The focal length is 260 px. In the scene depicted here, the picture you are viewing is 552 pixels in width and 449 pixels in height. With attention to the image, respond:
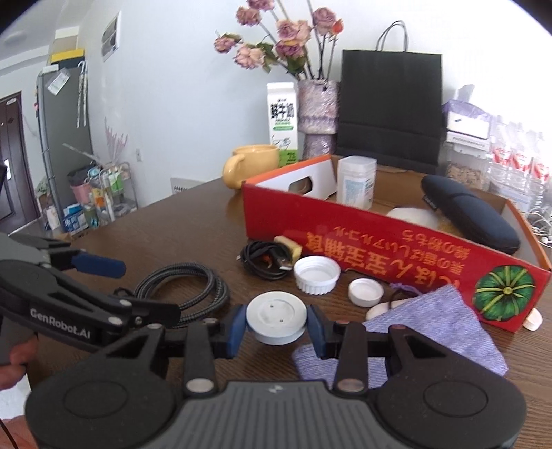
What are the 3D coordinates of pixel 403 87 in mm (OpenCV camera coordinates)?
(284, -362, 437)

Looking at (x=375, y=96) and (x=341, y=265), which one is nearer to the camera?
(x=341, y=265)

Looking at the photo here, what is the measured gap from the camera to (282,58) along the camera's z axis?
56.6 cm

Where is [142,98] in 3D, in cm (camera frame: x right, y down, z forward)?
(-79.3, -88.9, 116.6)

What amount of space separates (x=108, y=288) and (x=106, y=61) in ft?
7.197

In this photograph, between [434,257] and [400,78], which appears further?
[400,78]

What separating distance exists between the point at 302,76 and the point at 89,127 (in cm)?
249.2

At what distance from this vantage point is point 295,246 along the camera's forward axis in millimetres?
257

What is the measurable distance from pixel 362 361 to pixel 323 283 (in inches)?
5.93

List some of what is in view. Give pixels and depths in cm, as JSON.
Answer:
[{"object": "white plastic jar", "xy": [356, 181], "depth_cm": 32.7}, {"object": "dark zip case", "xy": [469, 216], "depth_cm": 18.3}, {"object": "white round disc", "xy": [277, 317], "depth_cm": 13.4}, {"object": "purple cloth pouch", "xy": [438, 325], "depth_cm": 15.3}]

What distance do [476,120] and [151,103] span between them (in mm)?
1466

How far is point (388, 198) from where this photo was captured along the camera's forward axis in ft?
1.323

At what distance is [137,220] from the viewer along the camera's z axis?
15.60 inches

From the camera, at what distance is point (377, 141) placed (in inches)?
21.09

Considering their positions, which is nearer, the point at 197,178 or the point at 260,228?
the point at 260,228

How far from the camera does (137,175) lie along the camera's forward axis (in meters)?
1.530

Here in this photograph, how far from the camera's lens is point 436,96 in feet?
1.293

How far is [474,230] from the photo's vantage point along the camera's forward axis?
17.3 cm
